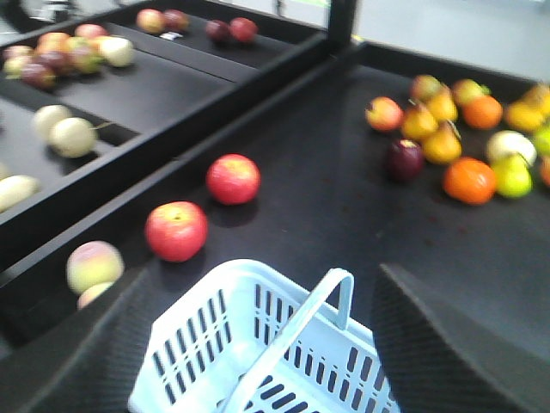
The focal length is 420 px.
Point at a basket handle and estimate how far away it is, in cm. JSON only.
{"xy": [266, 361], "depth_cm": 32.1}
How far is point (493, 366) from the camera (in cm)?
7.1
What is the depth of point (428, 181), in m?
0.859
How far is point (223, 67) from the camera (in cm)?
121.0
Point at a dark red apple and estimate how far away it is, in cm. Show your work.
Location: (404, 159)
Edge pixels: (404, 138), (404, 181)
Size in pixels = 181 - 138 = 43 px
True size ≈ 8.4 cm
Depth = focal length × true size / size in pixels = 420 × 8.4 / 43 = 82.0 cm
